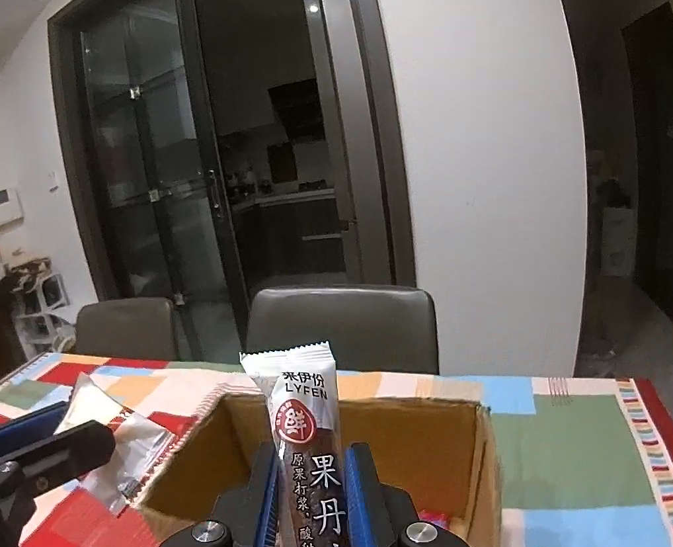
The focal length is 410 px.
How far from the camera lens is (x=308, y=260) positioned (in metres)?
3.620

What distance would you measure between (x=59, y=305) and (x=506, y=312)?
2.161 m

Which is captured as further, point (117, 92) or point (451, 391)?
point (117, 92)

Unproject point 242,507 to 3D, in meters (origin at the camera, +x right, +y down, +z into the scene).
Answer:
(-0.021, 0.053, 0.080)

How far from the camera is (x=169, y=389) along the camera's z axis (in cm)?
67.1

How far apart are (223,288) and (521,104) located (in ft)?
4.618

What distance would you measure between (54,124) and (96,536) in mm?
1993

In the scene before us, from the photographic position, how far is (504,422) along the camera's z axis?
47.8 cm

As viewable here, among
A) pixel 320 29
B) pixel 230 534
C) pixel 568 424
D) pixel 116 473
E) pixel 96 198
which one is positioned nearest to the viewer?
pixel 230 534

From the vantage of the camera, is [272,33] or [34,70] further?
[272,33]

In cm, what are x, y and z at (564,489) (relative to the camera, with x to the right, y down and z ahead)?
(25.6, 22.1, 34.8)

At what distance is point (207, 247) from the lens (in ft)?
5.679

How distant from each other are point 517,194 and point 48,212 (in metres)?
2.168

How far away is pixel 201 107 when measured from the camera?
1.486 m

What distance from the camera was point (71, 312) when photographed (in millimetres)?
1859

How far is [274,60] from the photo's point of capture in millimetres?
3268

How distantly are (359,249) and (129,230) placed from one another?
3.662 ft

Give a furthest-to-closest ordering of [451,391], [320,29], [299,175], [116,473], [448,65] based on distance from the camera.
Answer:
[299,175]
[320,29]
[448,65]
[451,391]
[116,473]

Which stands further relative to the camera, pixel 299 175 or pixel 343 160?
pixel 299 175

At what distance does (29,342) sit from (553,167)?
2.631 m

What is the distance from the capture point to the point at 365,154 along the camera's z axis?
1448 millimetres

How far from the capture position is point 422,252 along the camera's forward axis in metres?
1.349

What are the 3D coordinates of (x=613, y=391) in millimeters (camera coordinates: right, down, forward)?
(422, 155, 493)
